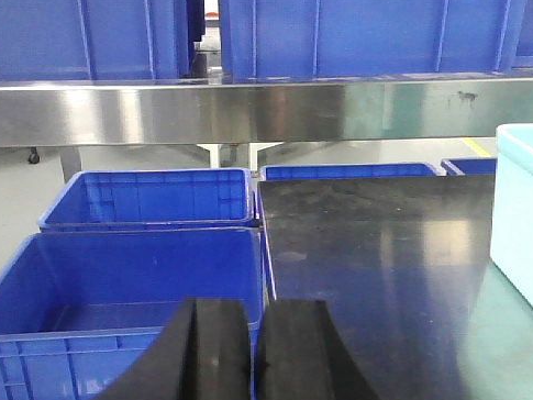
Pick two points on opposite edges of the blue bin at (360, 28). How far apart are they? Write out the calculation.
Physical span: about 32.6 cm
Opposite edges: (222, 28), (520, 28)
Span in the image = 520 - 222 = 298 px
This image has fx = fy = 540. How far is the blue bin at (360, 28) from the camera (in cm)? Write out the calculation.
Distance = focal length * physical span / span in the image = 540 * 32.6 / 298 = 59.1 cm
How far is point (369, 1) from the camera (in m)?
0.575
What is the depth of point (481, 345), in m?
0.329
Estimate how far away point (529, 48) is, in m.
0.632
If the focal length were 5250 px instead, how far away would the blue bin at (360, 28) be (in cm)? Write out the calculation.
Distance = focal length * physical span / span in the image = 5250 * 32.6 / 298 = 574.3 cm
